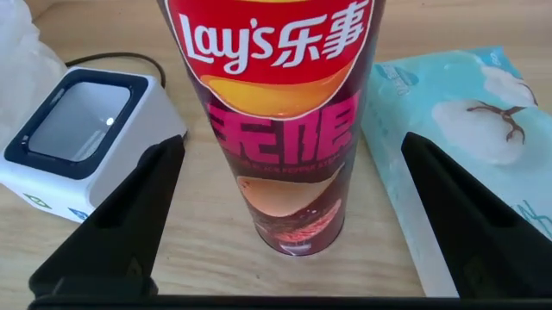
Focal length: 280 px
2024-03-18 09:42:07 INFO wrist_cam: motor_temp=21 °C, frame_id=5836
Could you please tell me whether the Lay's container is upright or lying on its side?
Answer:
Standing upright
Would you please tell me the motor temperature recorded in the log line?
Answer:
The recorded motor temperature is 21 °C.
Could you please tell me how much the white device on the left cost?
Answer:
I'm sorry, but I can't tell its price from the photo.
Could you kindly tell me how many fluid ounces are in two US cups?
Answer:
16 US fluid ounces
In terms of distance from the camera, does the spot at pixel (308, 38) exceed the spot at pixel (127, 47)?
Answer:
no
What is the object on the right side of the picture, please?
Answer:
A light blue soft pack with a cotton design
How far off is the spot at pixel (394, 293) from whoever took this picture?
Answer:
The photo places the spot at pixel (394, 293) at a depth of 0.178 m.
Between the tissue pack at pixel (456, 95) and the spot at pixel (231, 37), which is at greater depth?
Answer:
In this photo, of the tissue pack at pixel (456, 95) and the spot at pixel (231, 37), the more distant one is the tissue pack at pixel (456, 95).
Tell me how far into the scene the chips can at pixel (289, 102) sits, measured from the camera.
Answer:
The chips can at pixel (289, 102) lies at roughly 0.078 m from the camera.
